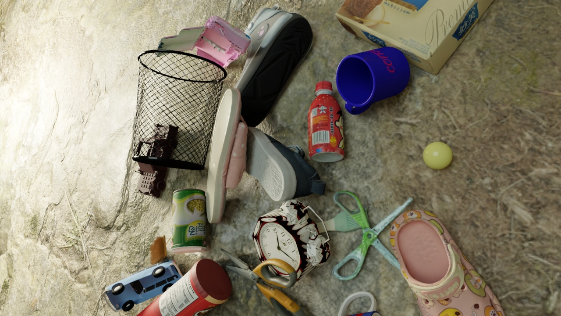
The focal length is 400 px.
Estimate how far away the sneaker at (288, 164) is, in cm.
71.3
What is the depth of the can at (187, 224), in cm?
80.5
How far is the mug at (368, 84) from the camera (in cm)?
64.3
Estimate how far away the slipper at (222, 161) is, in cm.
74.5
